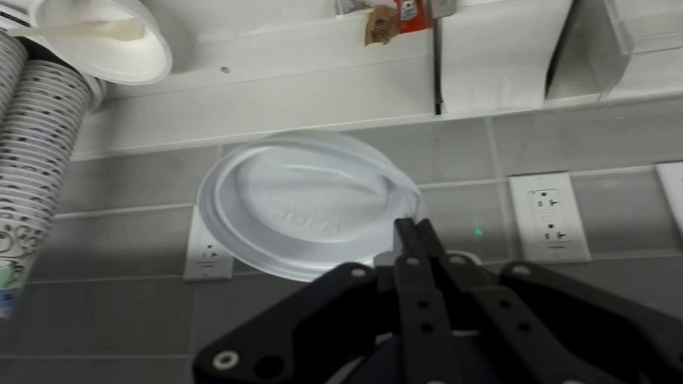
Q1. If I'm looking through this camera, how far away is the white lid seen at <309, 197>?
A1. roughly 7.5 inches

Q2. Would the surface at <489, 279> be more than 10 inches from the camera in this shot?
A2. no

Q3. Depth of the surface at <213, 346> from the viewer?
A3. roughly 3.6 inches

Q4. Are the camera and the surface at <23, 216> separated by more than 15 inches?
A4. yes

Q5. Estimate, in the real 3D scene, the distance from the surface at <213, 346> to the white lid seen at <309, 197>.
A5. roughly 4.2 inches

